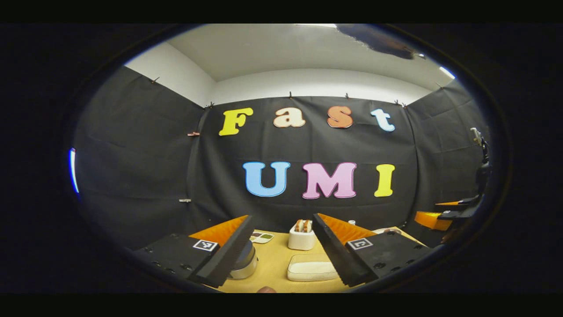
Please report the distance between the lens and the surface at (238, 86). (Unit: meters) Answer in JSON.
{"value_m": 1.308}
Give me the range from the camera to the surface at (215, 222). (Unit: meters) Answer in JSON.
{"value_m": 1.037}
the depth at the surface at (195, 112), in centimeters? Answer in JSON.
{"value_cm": 110.5}
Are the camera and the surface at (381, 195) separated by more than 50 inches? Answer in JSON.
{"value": false}
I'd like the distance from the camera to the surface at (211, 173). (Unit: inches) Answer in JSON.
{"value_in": 41.6}
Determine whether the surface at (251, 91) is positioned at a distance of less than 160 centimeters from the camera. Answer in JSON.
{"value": true}
